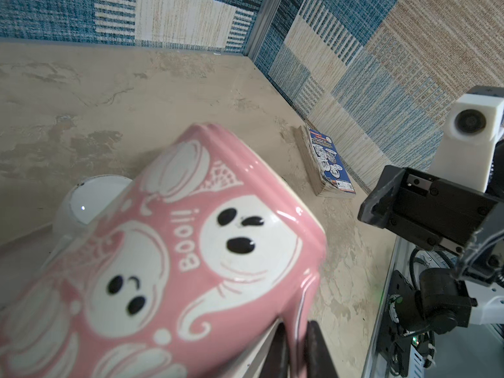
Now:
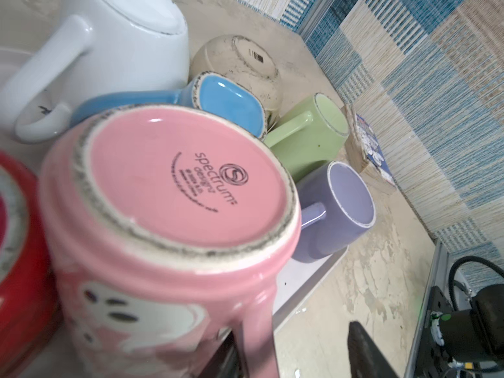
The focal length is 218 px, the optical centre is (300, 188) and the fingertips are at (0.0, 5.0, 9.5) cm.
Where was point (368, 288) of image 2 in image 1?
[333, 298]
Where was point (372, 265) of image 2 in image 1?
[337, 276]
